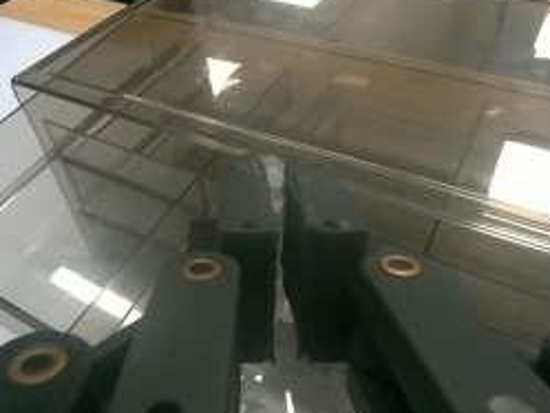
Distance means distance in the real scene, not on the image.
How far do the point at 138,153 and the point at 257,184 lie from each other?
8.0 cm

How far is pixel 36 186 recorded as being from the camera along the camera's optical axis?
18.2cm

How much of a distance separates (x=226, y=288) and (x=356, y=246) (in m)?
0.024

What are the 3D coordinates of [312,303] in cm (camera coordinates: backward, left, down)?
(-8.3, -0.6, 1.7)

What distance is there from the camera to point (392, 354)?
0.211 feet

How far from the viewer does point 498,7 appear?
19.0 centimetres

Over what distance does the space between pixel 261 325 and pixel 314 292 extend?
1.2 centimetres

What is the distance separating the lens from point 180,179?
0.163 metres

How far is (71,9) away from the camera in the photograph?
489 millimetres

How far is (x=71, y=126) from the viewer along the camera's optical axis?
0.169 m

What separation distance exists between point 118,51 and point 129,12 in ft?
0.069

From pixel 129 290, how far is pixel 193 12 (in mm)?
132

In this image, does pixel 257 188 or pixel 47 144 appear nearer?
pixel 257 188

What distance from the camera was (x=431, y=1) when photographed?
0.197m

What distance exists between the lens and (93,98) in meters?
0.156

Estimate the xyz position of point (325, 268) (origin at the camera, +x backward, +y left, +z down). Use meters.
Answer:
(-0.081, -0.008, 0.010)

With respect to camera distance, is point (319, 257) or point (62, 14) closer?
point (319, 257)

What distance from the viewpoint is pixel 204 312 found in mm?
64

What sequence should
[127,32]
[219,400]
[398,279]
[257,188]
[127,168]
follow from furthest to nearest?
[127,32], [127,168], [257,188], [398,279], [219,400]

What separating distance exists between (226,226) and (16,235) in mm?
135

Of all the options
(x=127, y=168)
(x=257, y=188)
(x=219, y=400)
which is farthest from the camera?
(x=127, y=168)

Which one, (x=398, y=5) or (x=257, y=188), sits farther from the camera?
(x=398, y=5)

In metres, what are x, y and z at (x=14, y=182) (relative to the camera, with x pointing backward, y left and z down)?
(-0.172, 0.097, -0.009)
